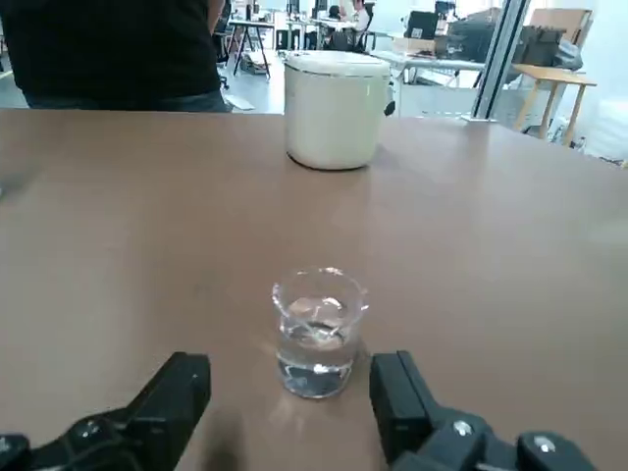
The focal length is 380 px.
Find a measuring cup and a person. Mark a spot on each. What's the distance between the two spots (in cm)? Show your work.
Measuring cup: pixel (319, 348), depth: about 19.6 cm
Person: pixel (107, 49), depth: about 65.2 cm
Difference across the image: about 53.1 cm
Depth difference = 65.2 - 19.6 = 45.6 cm
Distance = sqrt(difference across the image^2 + depth difference^2) = sqrt(53.1^2 + 45.6^2) = 70.0 cm
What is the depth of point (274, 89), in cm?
471.4
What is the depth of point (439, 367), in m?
0.238
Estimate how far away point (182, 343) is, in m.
0.237
